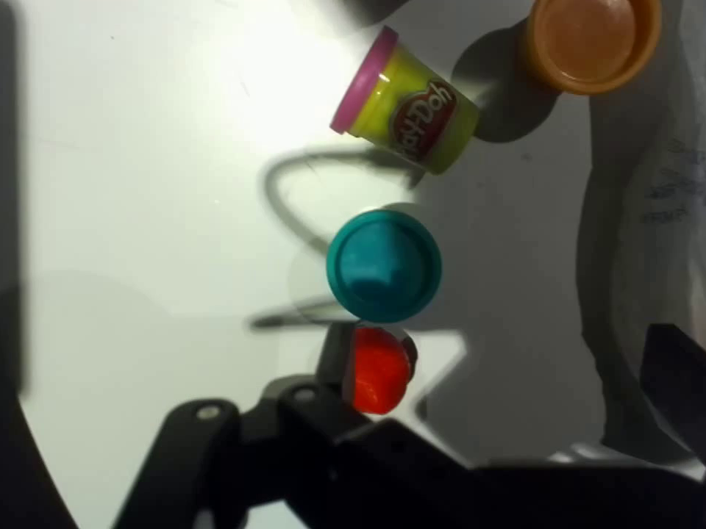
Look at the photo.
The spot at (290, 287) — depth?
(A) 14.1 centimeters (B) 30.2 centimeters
B
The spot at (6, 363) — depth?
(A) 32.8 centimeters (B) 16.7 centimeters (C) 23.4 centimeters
A
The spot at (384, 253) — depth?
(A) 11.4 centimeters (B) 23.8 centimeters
B
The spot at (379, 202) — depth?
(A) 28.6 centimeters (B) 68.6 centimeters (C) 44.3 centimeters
A
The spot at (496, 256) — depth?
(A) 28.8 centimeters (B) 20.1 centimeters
A
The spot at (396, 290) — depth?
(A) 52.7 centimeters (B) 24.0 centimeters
B
